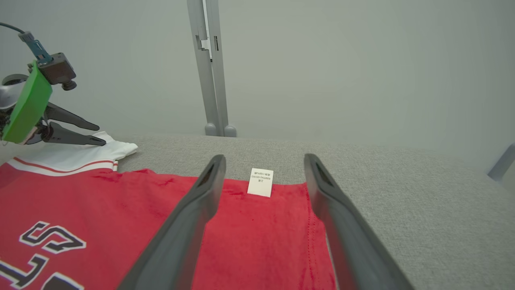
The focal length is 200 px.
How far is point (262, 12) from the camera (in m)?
0.48
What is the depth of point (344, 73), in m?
0.53
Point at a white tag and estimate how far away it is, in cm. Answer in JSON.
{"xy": [260, 182], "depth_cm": 23.3}
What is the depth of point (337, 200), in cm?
7.7
